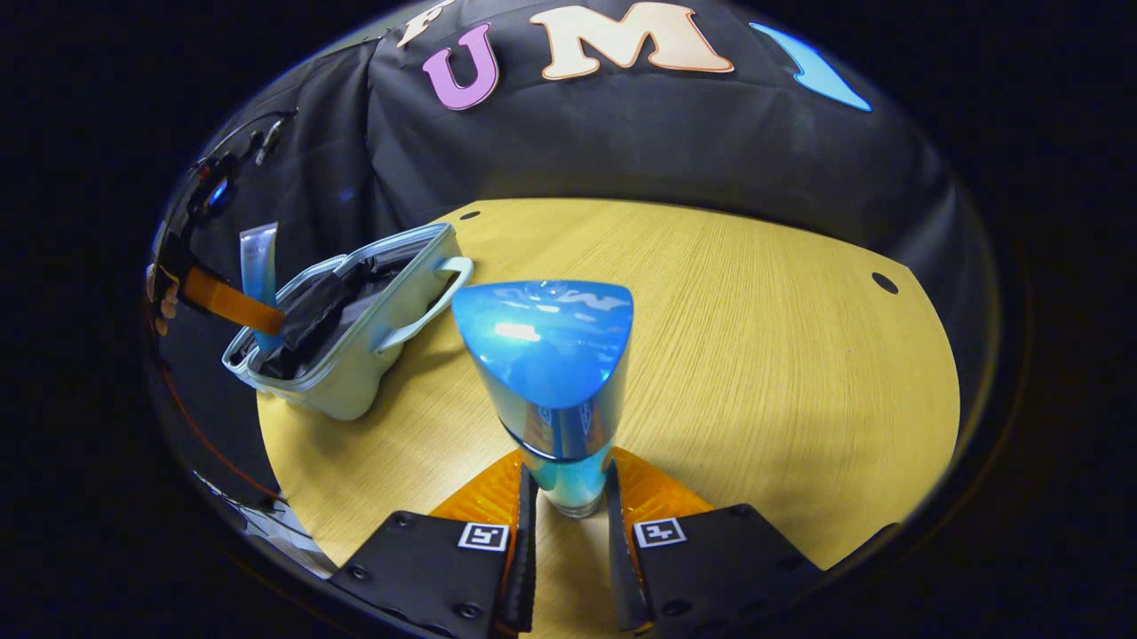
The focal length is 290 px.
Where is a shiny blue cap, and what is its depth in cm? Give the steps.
Location: (546, 329)
Endpoints: (479, 370), (624, 370)
Span in pixels = 624 - 479 = 145 px
Actual span ≈ 3.2 cm
Distance from the camera = focal length × actual span / span in pixels = 290 × 3.2 / 145 = 6.4 cm
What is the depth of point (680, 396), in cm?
19.7
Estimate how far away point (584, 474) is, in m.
0.082
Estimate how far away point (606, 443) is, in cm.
7.4
